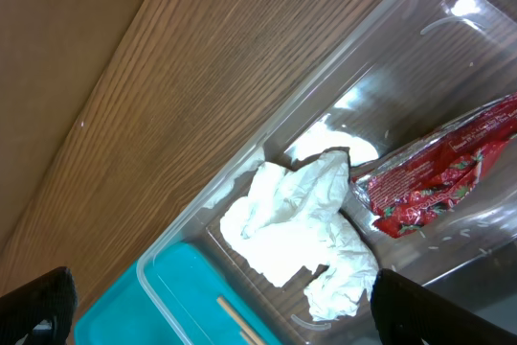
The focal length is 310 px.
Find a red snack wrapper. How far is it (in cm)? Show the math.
Location: (426, 176)
Endpoints: (436, 129), (469, 192)
Apparent size = √((469 - 436)² + (192 - 129)²) = 71 px
Actual size ≈ 4.7 cm
Distance from the camera = focal length · actual size / apparent size = 310 · 4.7 / 71 = 20.5 cm
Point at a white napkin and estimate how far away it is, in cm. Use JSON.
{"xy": [285, 229], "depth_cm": 26.0}
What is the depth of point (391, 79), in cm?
23.1
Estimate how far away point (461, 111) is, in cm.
21.7
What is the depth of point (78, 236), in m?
0.428
